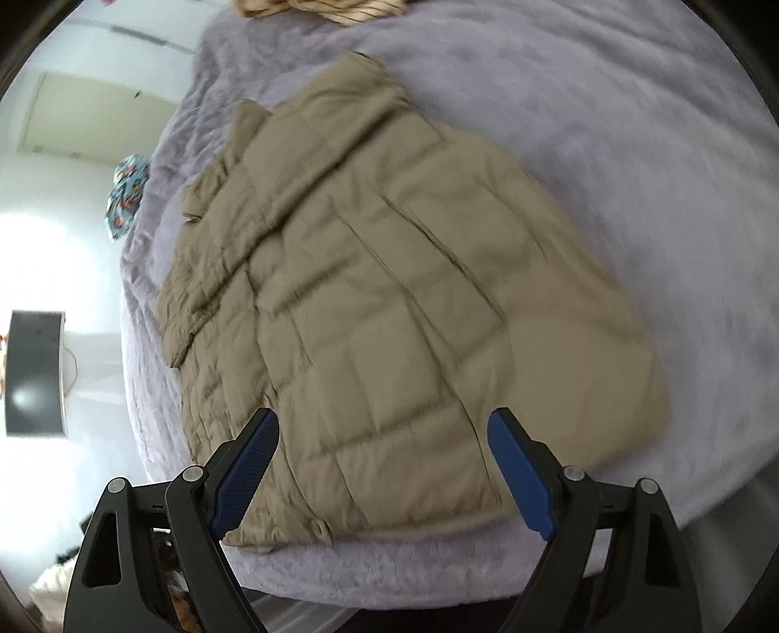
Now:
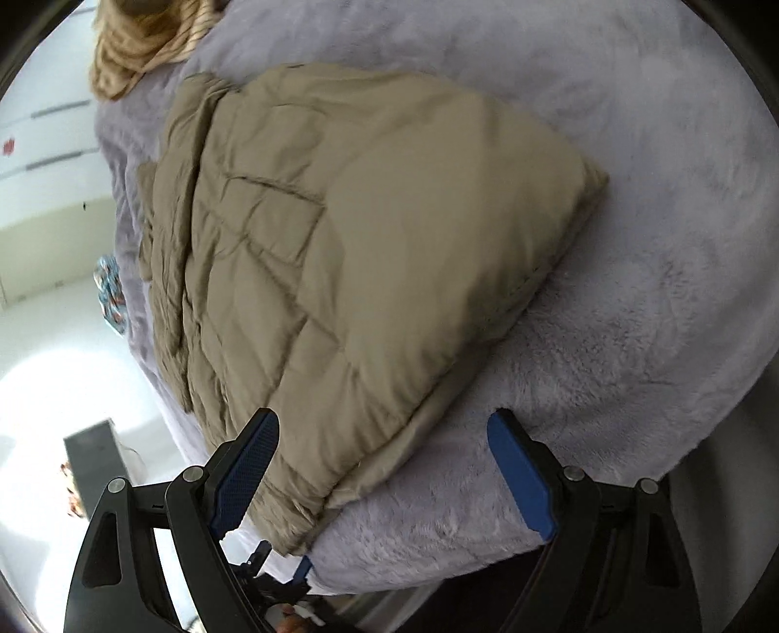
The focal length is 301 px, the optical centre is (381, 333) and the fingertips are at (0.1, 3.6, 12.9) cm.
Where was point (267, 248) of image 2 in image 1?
[434, 323]
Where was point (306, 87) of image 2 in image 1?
[542, 217]
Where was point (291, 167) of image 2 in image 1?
[488, 269]
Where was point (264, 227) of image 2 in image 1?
[441, 304]
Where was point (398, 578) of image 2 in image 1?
[375, 601]
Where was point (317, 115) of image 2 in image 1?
[534, 246]
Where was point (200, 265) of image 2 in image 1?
[311, 265]
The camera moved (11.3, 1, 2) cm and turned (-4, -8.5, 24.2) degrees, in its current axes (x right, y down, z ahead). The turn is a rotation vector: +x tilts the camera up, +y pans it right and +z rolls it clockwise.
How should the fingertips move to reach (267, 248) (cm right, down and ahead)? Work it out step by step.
Match in image 1: (434, 323)
Lens distortion: small
Without the rotation = (434, 323) rotated by (4, 8.5, -24.2) degrees = (467, 270)
Disparity in x = 467 − 267 = 200 px
Pixels from centre = 467 − 381 = 86 px
Depth = (focal length × move right − pixels from centre × move ahead) ÷ disparity = (301 × 11.3 − 86 × 2) ÷ 200 = (3401.3 − 172) ÷ 200 = 3229.3 ÷ 200 = 16.1 cm
Right of the camera ≈ -6.7 cm
Down from the camera ≈ -4.9 cm
Offset = (right, down, depth) − fingertips = (-6.7, -4.9, 16.1) − (0.1, 3.6, 12.9) = (-6.8, -8.5, 3.2) cm
Between the fingers? no
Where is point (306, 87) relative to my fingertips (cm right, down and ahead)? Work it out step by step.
Match in image 1: (542, 217)
Lens distortion: too large to triangulate
Depth ≈ 11.5 cm
Right of the camera ≈ -4.0 cm
Down from the camera ≈ -13.0 cm
Offset = (right, down, depth) − fingertips = (-4.0, -13.0, 11.5) − (0.1, 3.6, 12.9) = (-4.1, -16.6, -1.4) cm
Between the fingers? no
